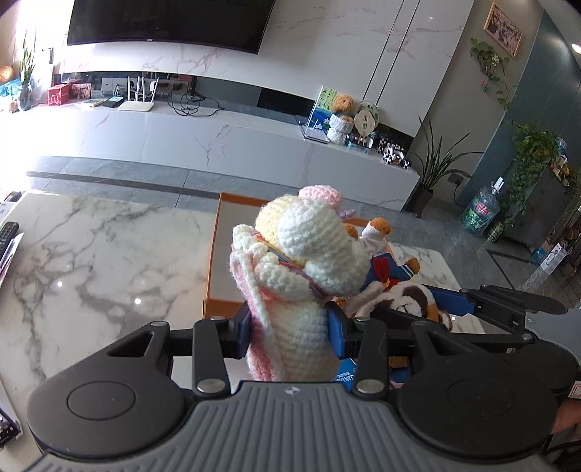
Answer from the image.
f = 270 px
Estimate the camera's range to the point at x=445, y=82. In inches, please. The camera is 55.8 in from the point at x=445, y=82.
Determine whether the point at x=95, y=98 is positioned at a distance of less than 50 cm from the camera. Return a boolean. false
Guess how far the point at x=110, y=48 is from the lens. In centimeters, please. 100.7 cm or so.
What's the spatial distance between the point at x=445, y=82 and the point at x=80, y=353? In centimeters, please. I'd say 218.2 cm.
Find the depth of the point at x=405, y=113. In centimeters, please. 156.7 cm from the camera.
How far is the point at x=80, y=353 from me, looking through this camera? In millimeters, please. 261 mm or so.
